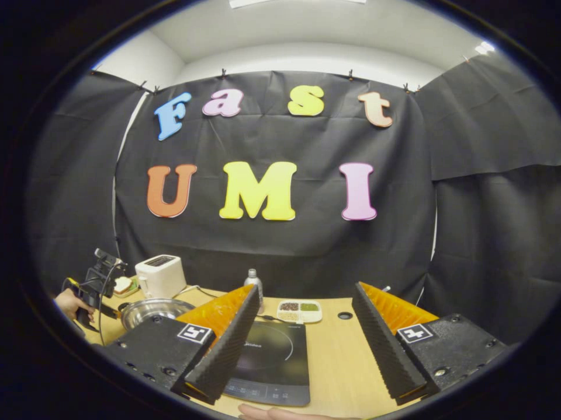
Q: quick check: the divided snack dish seen at (298, 312) or pixel (295, 160) closer to cam?
A: The divided snack dish seen at (298, 312)
Q: Is pixel (401, 287) further back in the scene than pixel (169, 106)? Yes or no?
A: No
Q: What's the camera depth reading for pixel (306, 197)?
A: 0.862 m
Q: What's the camera's distance to pixel (338, 286)?
A: 0.804 m
Q: depth from camera for pixel (271, 321)
A: 0.531 m
Q: What's the range from the camera to pixel (238, 195)?
A: 0.896 m
